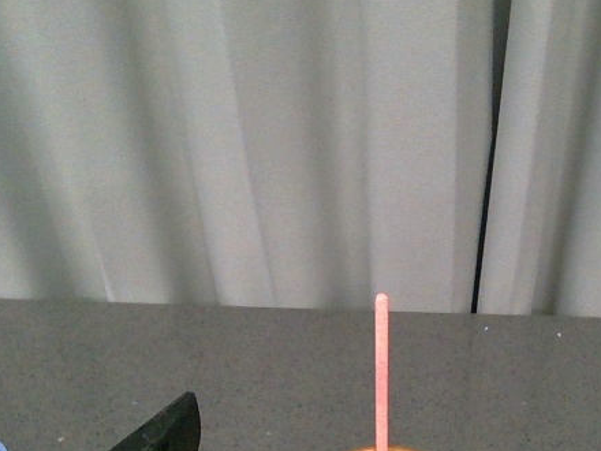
the pinkish-red chopstick @ (381,306) distance from fingertips = 18.8 centimeters
